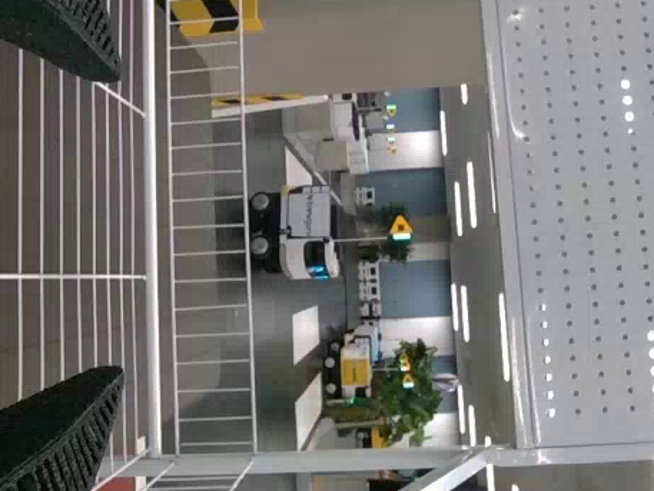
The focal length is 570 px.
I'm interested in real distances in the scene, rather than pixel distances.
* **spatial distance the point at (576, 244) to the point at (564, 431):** 17.4 cm
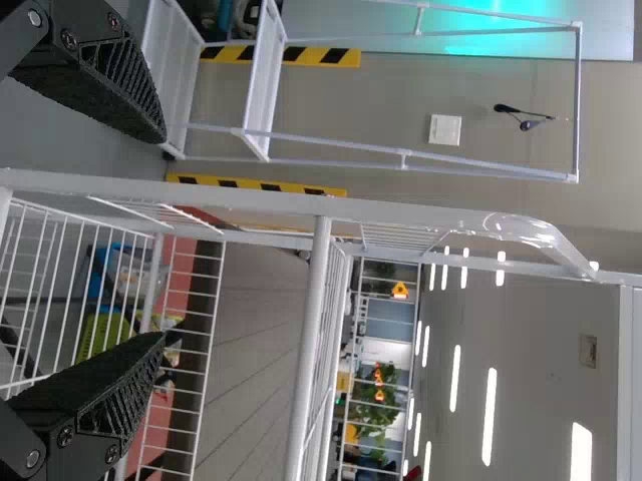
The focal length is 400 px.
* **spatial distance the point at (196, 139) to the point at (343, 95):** 67.1 cm
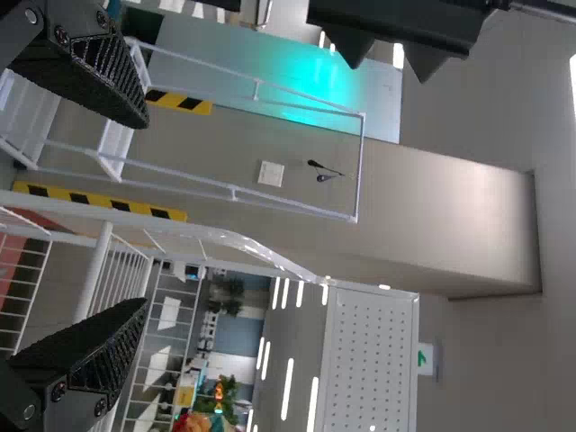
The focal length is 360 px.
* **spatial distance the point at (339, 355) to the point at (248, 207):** 117.2 cm
